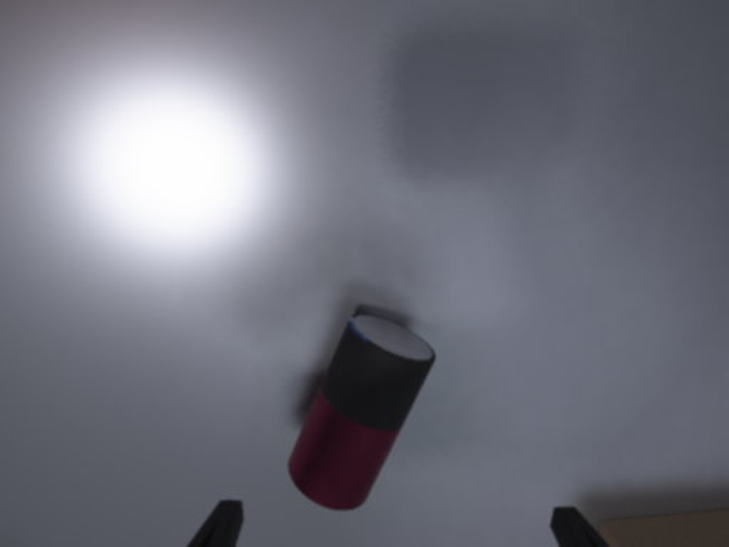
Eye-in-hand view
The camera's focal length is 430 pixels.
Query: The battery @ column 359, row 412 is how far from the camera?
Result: Around 13.9 centimeters.
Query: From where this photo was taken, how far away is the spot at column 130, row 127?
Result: Around 13.7 centimeters.
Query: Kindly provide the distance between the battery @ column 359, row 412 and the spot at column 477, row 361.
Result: Around 6.1 centimeters.
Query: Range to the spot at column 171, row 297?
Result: Around 15.3 centimeters.
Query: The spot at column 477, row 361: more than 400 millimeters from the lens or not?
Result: No.
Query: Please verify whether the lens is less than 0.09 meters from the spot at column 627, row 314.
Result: No.
